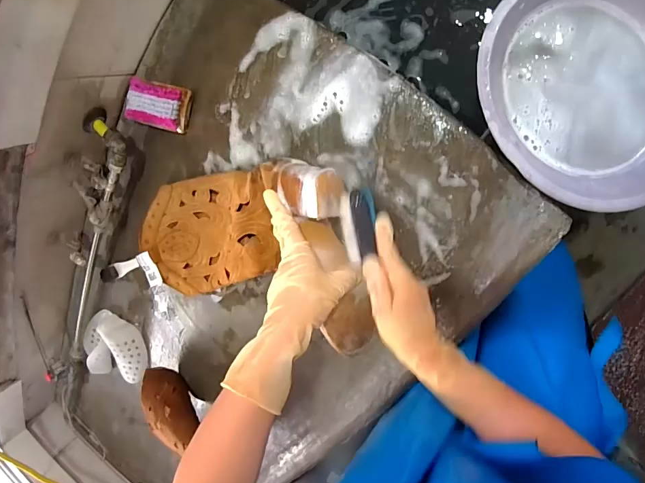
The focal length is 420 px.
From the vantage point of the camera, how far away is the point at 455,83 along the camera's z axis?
22.72 inches

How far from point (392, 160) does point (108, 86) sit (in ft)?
1.386

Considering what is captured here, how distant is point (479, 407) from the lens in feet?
1.249

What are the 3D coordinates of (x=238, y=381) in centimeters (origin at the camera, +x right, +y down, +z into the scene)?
(-8.0, 13.1, 37.2)

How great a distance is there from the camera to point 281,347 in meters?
0.389

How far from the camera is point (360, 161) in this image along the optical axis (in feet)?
1.620

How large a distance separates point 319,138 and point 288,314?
0.736 ft

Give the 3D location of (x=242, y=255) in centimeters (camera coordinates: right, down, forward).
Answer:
(-10.6, 1.9, 54.9)

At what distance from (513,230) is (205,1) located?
499 millimetres

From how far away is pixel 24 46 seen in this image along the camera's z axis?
1.058ft

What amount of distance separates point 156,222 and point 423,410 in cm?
45.2

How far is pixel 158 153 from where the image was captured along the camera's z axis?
60.2cm

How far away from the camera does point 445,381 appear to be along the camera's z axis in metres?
0.401

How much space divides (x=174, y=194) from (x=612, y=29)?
2.057 feet

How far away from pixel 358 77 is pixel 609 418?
0.529m

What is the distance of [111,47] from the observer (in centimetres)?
48.1

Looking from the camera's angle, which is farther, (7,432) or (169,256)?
(7,432)

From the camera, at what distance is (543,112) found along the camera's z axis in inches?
16.72

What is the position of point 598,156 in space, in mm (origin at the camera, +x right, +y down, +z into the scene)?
(327, -102, 415)
